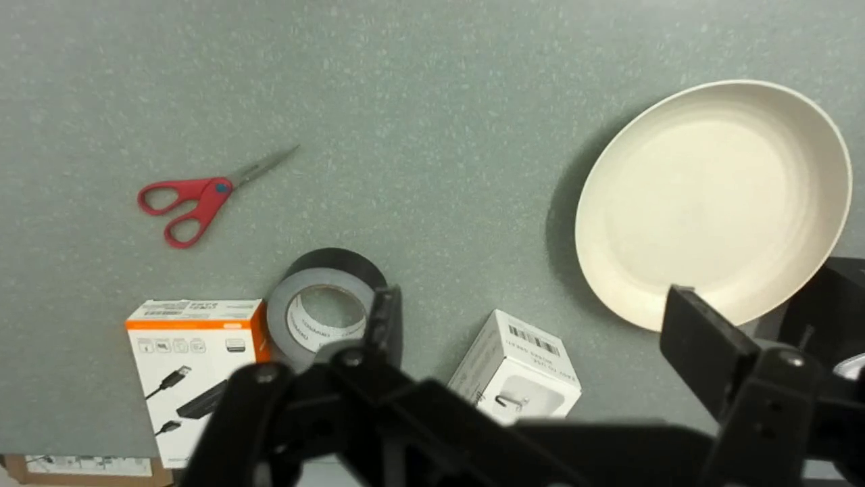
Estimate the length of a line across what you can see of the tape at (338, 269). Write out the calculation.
Physical span ≈ 12.2 cm
Edges: (269, 331), (378, 270)
Span in the image = sqrt((378 - 269)^2 + (331 - 270)^2) = 125 px
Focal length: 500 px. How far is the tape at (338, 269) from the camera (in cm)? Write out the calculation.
Depth = focal length * physical span / span in the image = 500 * 12.2 / 125 = 48.8 cm
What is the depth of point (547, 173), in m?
0.487
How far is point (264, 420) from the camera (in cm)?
9.4
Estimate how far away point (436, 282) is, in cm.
53.1
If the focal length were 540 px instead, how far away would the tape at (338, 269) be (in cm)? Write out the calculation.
Depth = focal length * physical span / span in the image = 540 * 12.2 / 125 = 52.7 cm
